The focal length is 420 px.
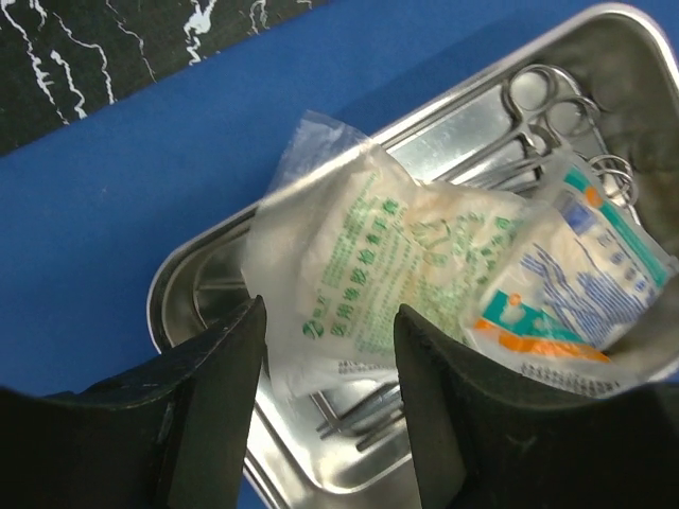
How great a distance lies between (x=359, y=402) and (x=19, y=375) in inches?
6.12

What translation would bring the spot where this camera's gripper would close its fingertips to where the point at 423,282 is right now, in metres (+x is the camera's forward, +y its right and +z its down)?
(0.021, 0.039, -0.009)

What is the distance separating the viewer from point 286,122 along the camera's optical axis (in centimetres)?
19.3

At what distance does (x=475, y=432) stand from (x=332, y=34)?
186 millimetres

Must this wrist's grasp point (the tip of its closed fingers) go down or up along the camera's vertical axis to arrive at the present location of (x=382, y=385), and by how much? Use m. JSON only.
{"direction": "down", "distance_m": 0.046}

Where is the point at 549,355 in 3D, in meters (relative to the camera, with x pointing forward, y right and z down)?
(0.189, 0.099, 0.045)

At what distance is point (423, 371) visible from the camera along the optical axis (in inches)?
3.81

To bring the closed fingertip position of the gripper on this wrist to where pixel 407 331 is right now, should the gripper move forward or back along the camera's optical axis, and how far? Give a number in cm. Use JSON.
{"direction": "back", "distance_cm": 3.2}

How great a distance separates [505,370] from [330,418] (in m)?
0.14

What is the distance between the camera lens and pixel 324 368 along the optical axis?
0.614 ft

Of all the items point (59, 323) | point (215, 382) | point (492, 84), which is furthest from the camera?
point (492, 84)

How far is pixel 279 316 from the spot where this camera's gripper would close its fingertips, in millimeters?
32

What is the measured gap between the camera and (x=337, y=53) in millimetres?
194

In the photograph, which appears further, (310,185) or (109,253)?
(109,253)

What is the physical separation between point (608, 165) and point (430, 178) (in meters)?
0.10

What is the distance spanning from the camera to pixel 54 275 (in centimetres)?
18.1

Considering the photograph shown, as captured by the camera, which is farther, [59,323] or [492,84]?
[492,84]

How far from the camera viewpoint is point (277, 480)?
0.20 metres

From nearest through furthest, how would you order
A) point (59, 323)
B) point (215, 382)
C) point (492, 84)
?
point (215, 382) < point (59, 323) < point (492, 84)

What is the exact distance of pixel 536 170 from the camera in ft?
0.70

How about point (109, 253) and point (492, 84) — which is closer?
point (109, 253)

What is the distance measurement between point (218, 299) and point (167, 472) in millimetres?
132

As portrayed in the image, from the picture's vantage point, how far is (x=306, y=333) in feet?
0.57

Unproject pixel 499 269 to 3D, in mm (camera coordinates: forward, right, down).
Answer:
(176, 71, 5)

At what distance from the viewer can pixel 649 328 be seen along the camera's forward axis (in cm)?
20.6

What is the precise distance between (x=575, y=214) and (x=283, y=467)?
0.595 ft

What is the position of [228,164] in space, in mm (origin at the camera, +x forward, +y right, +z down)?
(190, -47, -42)
